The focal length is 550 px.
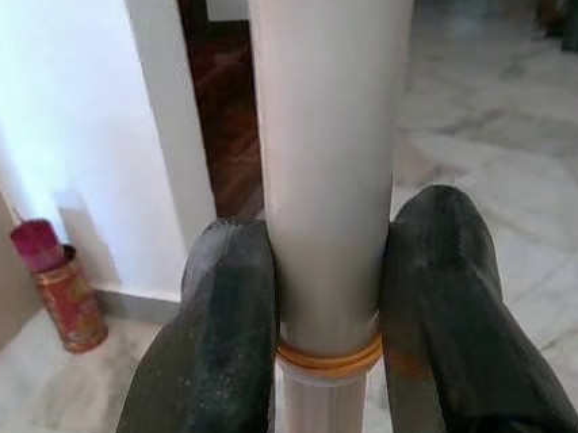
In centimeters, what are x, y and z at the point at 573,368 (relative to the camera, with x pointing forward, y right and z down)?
(102.0, 52.5, 28.2)

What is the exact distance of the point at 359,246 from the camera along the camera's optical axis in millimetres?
86

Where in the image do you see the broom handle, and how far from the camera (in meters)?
[335, 92], 0.071 meters

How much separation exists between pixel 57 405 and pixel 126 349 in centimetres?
16.9

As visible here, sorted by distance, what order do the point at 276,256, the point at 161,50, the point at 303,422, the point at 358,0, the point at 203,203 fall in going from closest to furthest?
1. the point at 358,0
2. the point at 276,256
3. the point at 303,422
4. the point at 161,50
5. the point at 203,203

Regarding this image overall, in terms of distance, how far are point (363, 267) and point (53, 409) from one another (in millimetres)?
1142

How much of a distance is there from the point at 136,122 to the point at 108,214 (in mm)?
235

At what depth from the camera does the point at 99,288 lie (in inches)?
47.92

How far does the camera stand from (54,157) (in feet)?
3.442

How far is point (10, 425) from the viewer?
3.417 ft

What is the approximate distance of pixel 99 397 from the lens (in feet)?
3.536

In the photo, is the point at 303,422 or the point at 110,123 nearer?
the point at 303,422

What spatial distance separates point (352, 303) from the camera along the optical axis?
0.303ft

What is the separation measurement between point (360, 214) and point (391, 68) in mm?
22

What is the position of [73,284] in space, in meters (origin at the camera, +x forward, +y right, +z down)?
(1.099, -0.429, 0.137)

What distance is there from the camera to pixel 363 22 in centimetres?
6.6

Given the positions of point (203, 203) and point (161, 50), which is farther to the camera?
point (203, 203)

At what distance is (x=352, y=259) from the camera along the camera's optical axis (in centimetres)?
8.7
